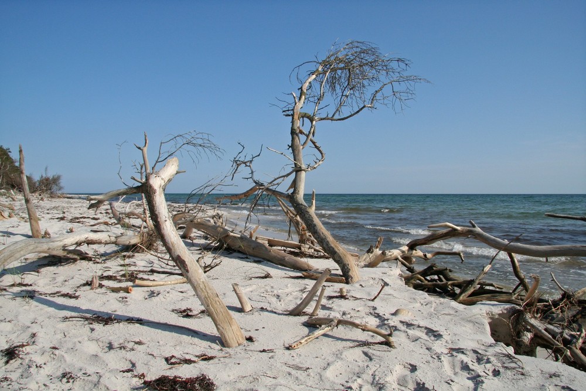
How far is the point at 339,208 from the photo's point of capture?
1220 inches

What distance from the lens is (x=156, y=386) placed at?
242 cm

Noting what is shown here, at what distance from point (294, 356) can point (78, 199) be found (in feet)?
93.0

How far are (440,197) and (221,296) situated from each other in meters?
63.7

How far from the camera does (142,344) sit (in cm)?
300

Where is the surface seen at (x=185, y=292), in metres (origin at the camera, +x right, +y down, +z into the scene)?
(-1.30, 1.18, 4.42)

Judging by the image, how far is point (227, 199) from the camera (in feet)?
20.7

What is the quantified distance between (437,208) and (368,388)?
1145 inches

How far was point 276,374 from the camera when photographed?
2.58 metres

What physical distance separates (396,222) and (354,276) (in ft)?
46.2

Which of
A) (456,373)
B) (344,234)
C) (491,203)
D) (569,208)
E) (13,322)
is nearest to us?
(456,373)

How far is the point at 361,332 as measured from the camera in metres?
3.29

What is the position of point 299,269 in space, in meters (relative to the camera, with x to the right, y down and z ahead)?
(0.10, 1.23, 6.04)

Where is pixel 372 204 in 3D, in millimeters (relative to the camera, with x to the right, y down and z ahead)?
(8351, 979, 38219)

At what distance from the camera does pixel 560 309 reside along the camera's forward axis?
390 cm

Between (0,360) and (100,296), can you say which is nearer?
(0,360)

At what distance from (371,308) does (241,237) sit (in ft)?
10.7

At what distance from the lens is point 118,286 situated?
4441mm

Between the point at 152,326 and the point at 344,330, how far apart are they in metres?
1.75

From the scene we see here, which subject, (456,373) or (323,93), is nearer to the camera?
(456,373)

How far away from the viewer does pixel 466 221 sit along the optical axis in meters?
19.2

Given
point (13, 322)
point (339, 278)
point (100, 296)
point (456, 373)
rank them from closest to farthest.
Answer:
point (456, 373) → point (13, 322) → point (100, 296) → point (339, 278)

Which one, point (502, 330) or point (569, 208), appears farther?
point (569, 208)
